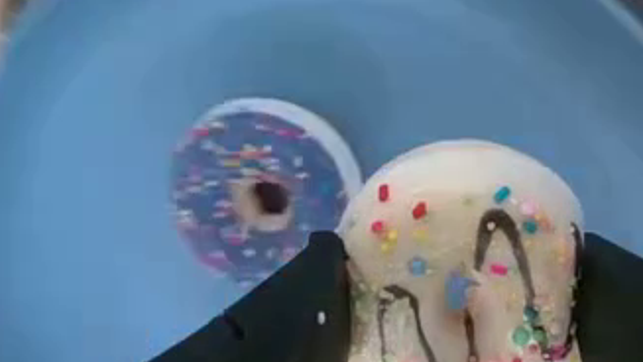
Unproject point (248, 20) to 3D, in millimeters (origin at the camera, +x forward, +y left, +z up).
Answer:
(156, 17, 38)

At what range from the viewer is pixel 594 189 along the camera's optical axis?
5.56 inches

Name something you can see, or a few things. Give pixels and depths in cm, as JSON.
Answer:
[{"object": "tiny blue donut", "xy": [254, 191], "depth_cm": 15.9}, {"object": "tiny beige donut", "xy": [461, 290], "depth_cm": 9.3}]

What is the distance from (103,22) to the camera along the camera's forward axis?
0.513 feet

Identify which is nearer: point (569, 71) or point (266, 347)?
point (266, 347)

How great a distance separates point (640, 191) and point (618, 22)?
0.041 m

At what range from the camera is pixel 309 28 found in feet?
0.502

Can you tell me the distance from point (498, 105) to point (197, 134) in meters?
0.071

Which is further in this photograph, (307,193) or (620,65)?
(307,193)

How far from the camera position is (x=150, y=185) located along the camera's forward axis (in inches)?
7.40

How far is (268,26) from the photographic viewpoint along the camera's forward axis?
15.5cm

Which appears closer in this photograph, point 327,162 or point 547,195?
point 547,195

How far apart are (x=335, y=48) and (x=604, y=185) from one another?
0.071 meters

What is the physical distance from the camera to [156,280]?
197mm

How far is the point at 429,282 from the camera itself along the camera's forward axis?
9.5cm

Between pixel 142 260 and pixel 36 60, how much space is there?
6.5 cm

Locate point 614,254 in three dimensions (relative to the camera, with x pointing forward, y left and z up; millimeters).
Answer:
(92, -44, -11)

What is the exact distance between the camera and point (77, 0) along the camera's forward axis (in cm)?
15.1
